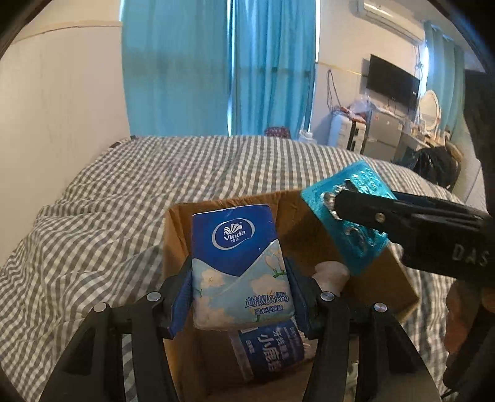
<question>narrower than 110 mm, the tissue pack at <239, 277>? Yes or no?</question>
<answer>yes</answer>
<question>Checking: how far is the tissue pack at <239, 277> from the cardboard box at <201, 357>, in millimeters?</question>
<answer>about 155 mm</answer>
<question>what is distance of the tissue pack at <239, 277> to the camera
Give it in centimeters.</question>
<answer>about 8.5 cm</answer>
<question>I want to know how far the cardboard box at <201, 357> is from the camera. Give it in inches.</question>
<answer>about 6.3 in</answer>
